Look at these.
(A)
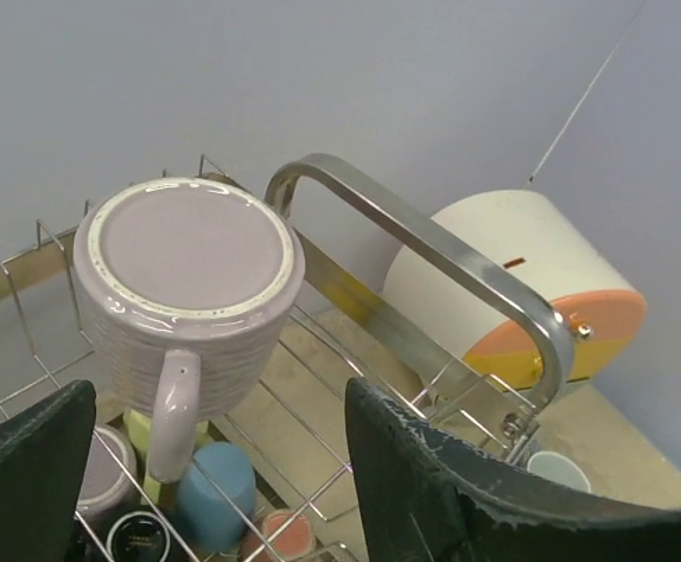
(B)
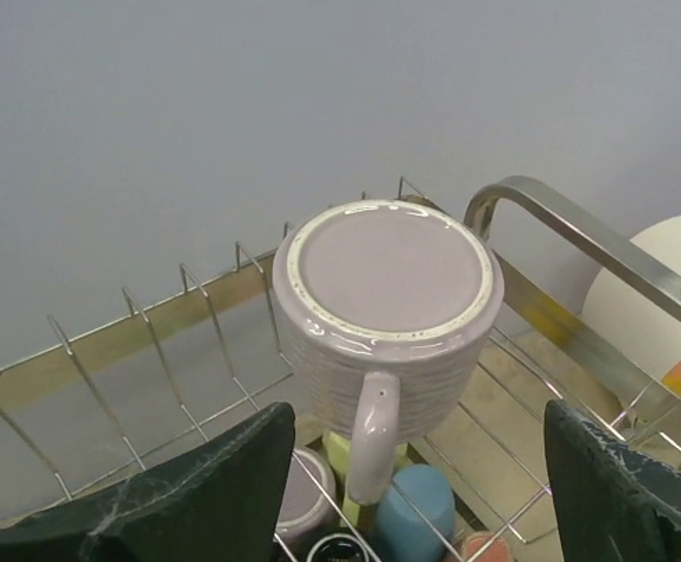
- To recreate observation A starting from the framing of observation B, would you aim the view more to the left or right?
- Right
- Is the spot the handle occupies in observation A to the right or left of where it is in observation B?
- Left
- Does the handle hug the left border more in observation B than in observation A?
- No
